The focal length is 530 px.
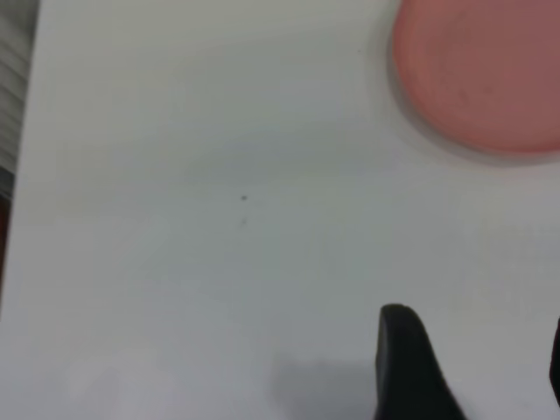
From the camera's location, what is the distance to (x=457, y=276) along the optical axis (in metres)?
0.40

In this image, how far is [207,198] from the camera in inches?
17.83

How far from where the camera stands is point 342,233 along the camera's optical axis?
426 mm

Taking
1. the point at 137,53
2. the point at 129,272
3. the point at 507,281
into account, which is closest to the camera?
the point at 507,281

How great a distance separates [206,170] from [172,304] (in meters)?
0.12

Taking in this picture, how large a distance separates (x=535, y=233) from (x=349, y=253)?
13.8 centimetres

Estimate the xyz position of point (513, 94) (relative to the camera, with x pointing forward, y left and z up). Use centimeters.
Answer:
(43.2, -18.1, 9.8)

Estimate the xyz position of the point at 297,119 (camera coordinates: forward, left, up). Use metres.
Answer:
(0.458, -0.010, 0.083)

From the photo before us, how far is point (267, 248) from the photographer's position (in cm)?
43.3

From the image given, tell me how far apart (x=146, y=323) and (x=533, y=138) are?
337mm

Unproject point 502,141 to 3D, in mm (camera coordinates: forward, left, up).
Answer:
(422, -169, 59)

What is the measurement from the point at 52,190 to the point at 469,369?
375mm

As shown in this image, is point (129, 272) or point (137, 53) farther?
point (137, 53)

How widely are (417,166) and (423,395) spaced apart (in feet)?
1.18

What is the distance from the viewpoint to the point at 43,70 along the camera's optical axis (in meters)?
0.51

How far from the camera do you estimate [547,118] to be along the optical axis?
1.384ft

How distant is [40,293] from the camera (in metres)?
0.46

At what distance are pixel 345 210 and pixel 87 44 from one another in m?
0.30

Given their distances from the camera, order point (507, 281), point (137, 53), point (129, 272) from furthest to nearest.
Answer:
point (137, 53) → point (129, 272) → point (507, 281)

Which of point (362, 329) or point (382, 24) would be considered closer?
point (362, 329)

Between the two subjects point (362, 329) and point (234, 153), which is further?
point (234, 153)

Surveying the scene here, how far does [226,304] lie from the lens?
42.7cm

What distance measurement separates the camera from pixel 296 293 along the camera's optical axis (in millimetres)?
420
